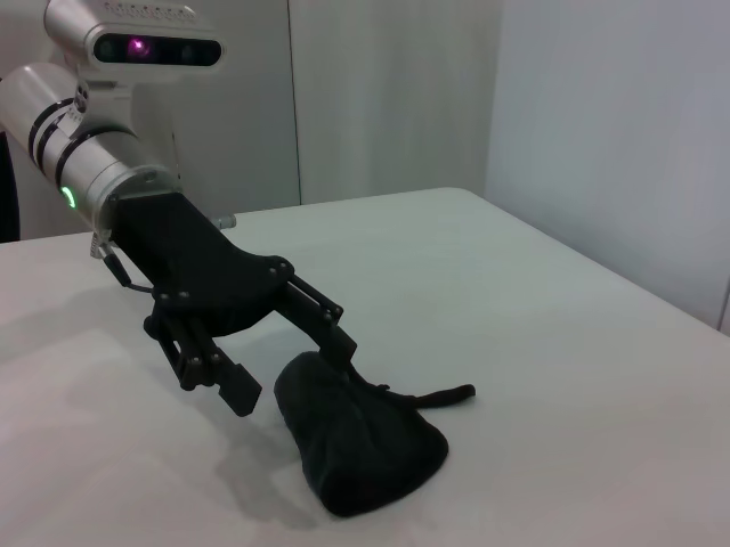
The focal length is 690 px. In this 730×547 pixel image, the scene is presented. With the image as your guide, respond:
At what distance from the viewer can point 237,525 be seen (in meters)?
0.36

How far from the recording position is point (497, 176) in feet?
2.87

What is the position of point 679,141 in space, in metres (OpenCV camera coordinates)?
(0.269, -0.118, 0.612)

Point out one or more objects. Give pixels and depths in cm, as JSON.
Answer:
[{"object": "rag", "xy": [365, 439], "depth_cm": 40.8}]

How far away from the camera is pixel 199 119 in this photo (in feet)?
6.07

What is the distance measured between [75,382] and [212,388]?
0.313 feet

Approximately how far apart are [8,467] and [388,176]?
45.67 inches

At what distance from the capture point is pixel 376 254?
2.261 ft

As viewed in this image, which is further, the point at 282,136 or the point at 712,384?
the point at 282,136

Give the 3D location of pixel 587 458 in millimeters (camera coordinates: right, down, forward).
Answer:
(128, 109, 414)

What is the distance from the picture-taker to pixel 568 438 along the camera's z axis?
0.43 meters

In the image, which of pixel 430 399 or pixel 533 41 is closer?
pixel 430 399

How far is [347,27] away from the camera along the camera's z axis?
5.115 feet

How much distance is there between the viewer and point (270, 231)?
2.416ft

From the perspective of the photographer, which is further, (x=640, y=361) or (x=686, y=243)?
(x=686, y=243)

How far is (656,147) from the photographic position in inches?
25.04

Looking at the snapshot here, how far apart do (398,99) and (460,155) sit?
24.6cm

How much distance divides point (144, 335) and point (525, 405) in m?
0.29
